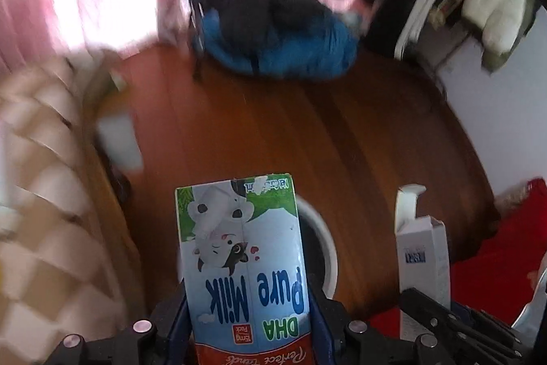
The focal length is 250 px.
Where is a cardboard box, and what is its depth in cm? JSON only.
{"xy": [421, 239], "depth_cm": 12.8}
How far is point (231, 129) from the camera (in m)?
0.721
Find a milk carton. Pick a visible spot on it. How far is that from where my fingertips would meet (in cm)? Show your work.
Where the fingertips would meet: at (248, 277), depth ≈ 13.1 cm
Milk carton: at (241, 252), depth ≈ 9.2 cm
Forward = object depth - fingertip depth = 9.2 - 13.1 = -3.9 cm
Right of the fingertips ≈ -0.2 cm
Down from the fingertips ≈ -2.0 cm
Straight-line distance = sqrt(forward^2 + right^2 + down^2) = sqrt((-3.9)^2 + (-0.2)^2 + (-2.0)^2) = 4.4 cm
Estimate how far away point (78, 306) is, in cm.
15.1
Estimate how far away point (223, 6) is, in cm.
58.5
